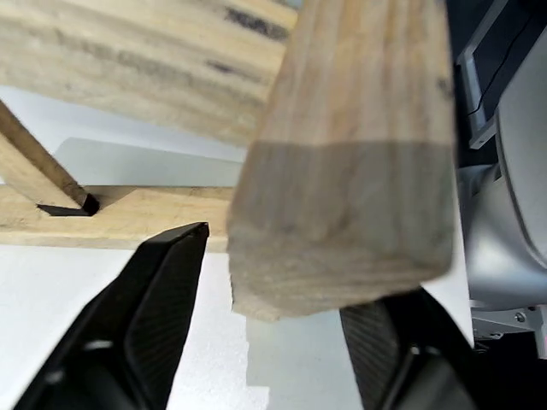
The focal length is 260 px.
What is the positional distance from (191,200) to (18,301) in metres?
0.114

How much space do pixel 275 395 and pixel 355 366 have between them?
2.97 inches

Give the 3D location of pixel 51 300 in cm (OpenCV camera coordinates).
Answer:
(-12.8, 4.7, 14.8)

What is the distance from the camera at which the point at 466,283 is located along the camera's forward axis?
18.3cm

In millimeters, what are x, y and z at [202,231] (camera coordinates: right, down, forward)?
(-26, 4, 92)

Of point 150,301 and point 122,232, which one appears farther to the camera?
point 122,232

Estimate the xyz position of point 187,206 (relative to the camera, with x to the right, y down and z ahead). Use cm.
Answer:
(-5.7, -0.8, 17.1)

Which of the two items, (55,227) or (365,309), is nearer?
(365,309)

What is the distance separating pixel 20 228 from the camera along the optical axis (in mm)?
160

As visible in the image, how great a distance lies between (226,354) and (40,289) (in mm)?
117

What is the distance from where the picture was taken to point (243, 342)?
0.141 m

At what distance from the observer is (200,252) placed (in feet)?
0.303

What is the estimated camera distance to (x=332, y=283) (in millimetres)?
64

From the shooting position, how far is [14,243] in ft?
0.529

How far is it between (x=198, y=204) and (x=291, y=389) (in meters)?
0.119

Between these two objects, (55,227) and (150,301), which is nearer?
(150,301)

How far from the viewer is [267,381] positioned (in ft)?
0.439

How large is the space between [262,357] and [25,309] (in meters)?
0.138

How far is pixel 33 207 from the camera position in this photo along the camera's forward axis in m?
0.167

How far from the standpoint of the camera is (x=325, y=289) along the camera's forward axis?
0.223 feet

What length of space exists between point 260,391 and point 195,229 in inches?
3.85
